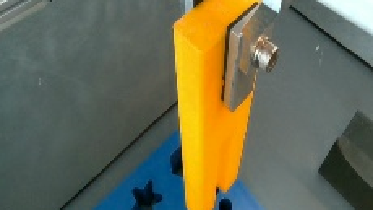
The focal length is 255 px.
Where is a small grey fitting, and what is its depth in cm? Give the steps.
Position in the image: (265, 54)
Endpoints: (252, 47), (277, 59)
Apparent span = √((277 - 252)² + (59 - 47)²) = 28 px
Real span ≈ 1.2 cm
Distance = focal length · real span / apparent span = 255 · 1.2 / 28 = 10.9 cm
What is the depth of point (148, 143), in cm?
45.9
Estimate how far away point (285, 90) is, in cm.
50.6
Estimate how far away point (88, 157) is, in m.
0.417
